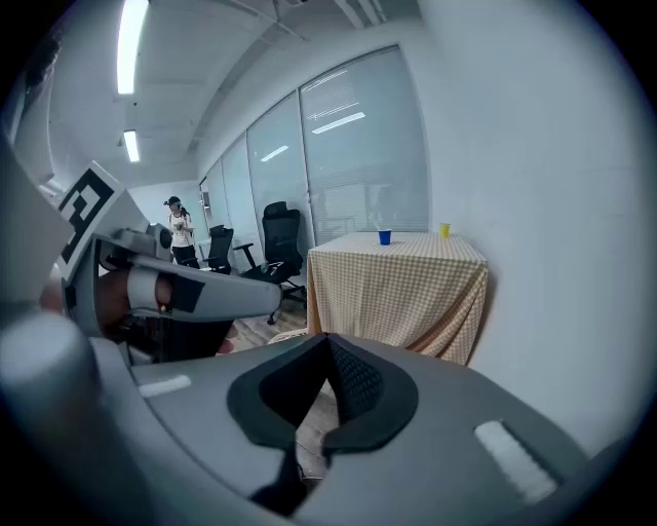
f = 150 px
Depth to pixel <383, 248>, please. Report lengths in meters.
approx. 0.698 meters
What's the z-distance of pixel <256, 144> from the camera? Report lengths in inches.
approx. 67.7 inches
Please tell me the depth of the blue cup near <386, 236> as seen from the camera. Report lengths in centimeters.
approx. 73.7 centimeters
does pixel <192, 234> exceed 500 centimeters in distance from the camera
nope
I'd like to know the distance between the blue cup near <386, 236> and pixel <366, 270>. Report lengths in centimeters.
approx. 20.9 centimeters
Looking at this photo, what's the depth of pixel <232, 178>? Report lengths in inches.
approx. 88.8 inches
